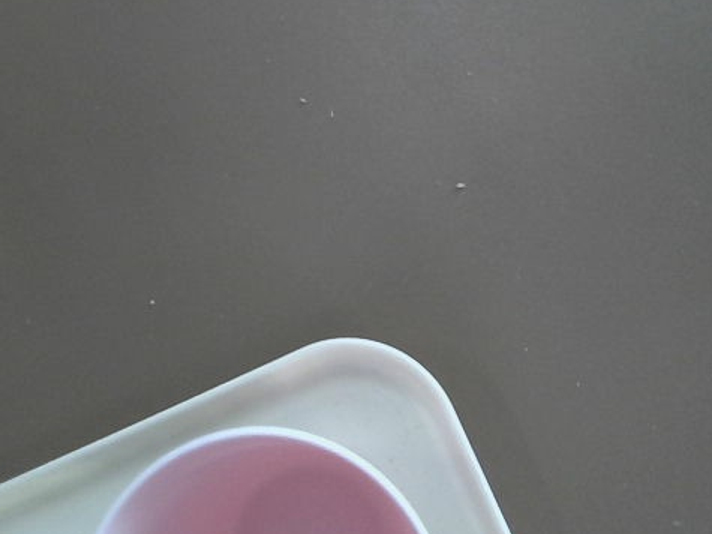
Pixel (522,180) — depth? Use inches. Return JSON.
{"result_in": 9.1}
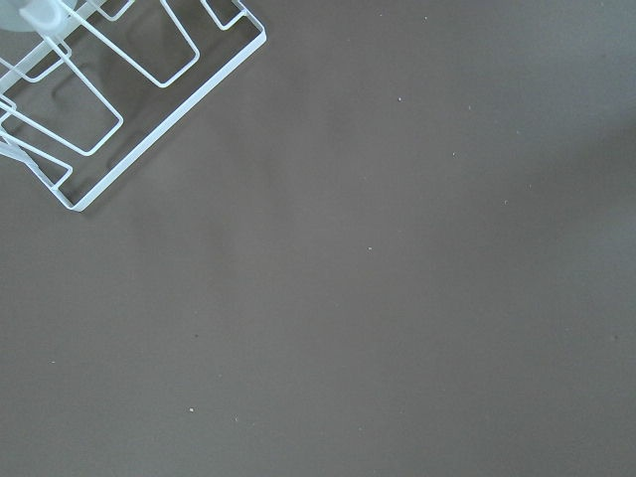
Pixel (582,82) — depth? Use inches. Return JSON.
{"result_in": 15.7}
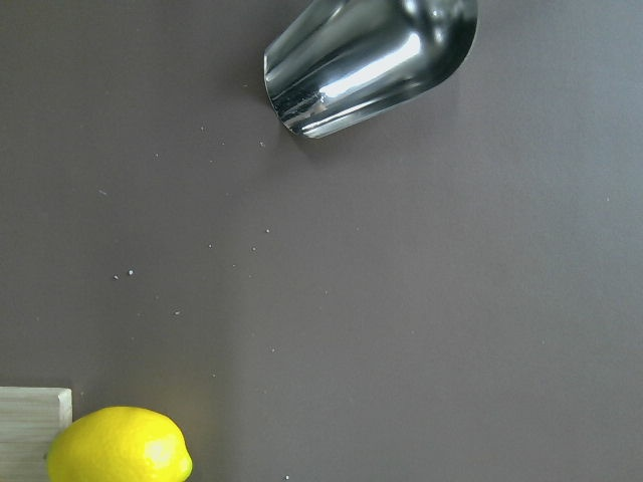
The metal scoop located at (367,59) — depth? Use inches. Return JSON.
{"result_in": 12.3}
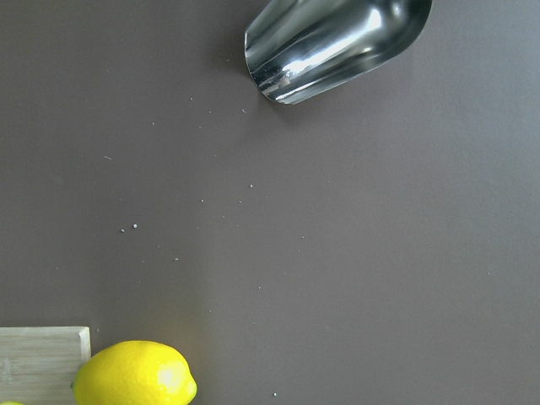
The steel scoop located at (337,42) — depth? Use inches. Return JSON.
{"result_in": 11.9}
